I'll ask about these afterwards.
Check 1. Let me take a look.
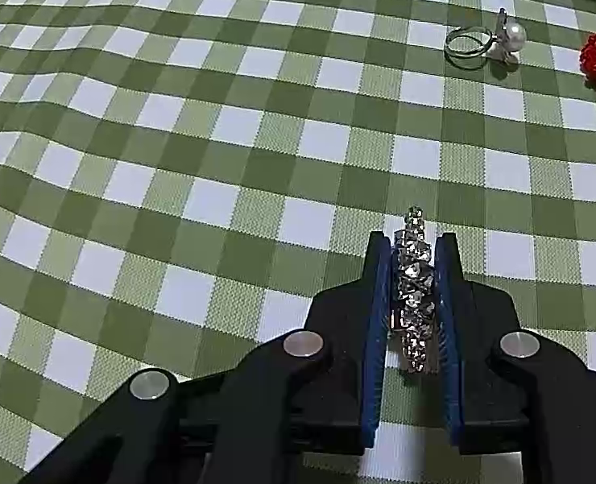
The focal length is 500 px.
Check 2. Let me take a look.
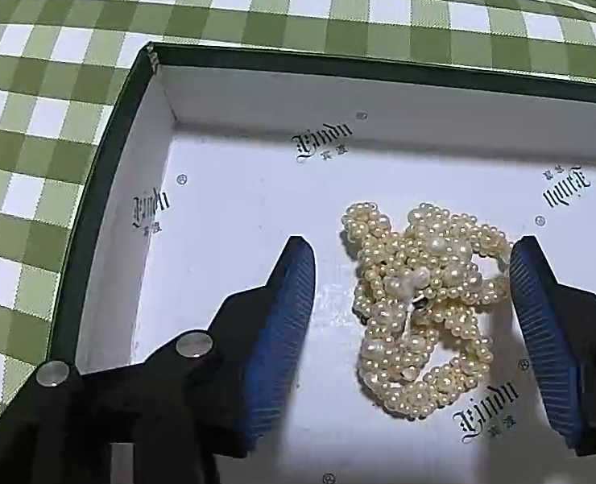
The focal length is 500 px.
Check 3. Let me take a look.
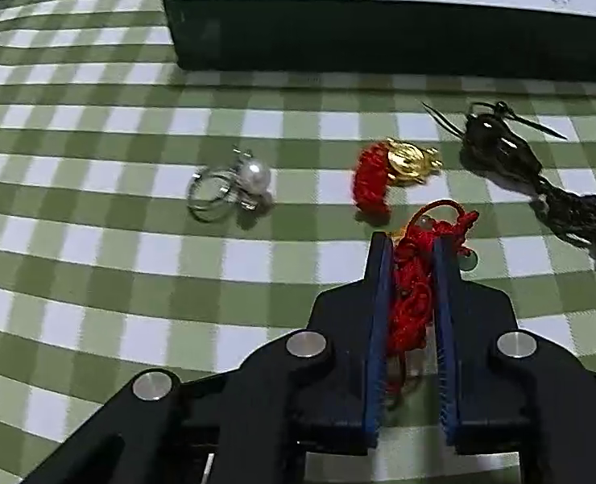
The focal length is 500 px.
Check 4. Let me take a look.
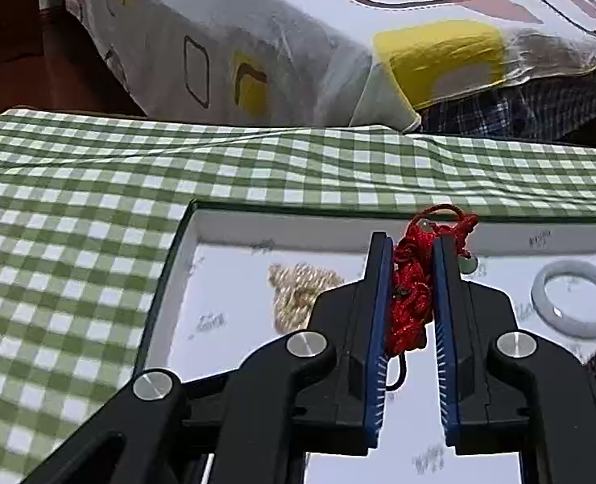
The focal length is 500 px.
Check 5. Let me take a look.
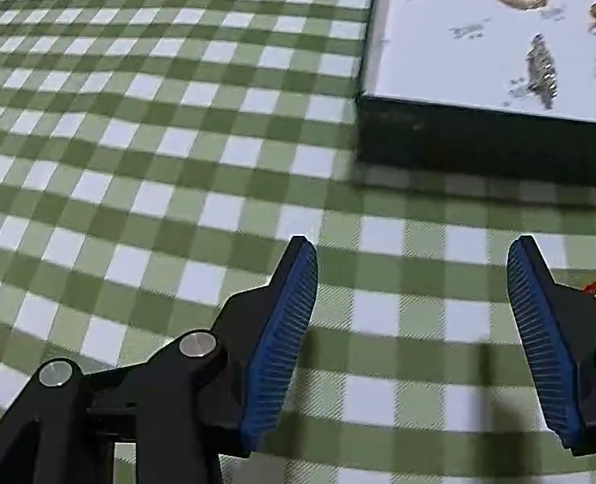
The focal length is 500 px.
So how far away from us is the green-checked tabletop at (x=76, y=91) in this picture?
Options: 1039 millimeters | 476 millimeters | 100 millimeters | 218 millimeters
218 millimeters
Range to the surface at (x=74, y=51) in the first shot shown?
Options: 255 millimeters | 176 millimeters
176 millimeters
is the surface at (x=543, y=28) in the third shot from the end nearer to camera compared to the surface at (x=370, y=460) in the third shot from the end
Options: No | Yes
No
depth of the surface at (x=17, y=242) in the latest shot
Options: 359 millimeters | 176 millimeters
176 millimeters
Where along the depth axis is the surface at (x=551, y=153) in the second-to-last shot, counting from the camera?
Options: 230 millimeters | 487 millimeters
487 millimeters
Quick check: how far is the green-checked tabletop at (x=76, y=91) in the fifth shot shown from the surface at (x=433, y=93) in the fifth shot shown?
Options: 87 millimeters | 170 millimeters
170 millimeters
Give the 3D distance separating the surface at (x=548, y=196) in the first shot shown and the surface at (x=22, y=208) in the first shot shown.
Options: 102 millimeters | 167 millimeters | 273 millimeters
167 millimeters
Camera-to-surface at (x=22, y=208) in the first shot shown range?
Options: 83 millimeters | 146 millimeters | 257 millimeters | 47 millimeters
146 millimeters
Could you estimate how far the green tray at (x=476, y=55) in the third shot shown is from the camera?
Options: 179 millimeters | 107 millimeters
179 millimeters
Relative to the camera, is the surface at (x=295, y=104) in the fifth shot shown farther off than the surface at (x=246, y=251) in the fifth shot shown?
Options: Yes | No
Yes
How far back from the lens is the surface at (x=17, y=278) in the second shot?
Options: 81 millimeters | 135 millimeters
135 millimeters
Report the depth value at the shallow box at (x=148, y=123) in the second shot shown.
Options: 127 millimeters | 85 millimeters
127 millimeters
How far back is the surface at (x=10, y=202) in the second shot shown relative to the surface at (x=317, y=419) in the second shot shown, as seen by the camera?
23 millimeters
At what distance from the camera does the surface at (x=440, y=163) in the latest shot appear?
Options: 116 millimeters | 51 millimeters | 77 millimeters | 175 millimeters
175 millimeters
